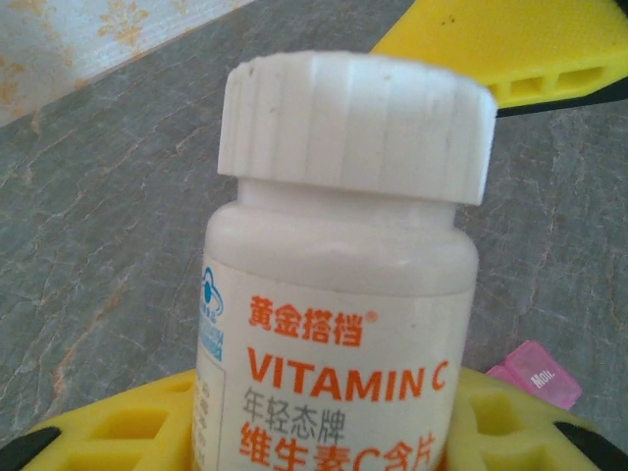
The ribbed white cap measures 0.7 inches across.
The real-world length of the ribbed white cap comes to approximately 1.6 inches.
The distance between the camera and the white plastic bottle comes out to 1.9 inches.
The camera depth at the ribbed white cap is 1.9 inches.
